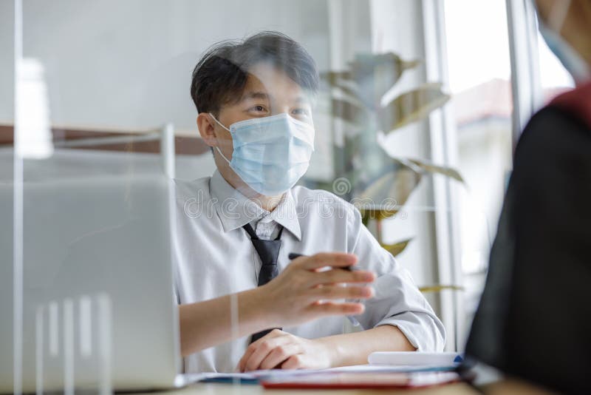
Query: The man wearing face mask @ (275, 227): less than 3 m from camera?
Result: yes
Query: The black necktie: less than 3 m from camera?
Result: yes
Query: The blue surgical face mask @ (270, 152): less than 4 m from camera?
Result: yes
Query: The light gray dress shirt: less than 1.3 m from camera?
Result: no
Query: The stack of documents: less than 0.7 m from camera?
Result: no
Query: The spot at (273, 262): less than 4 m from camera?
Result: yes
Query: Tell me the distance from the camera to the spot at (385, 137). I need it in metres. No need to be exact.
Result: 2.0 m
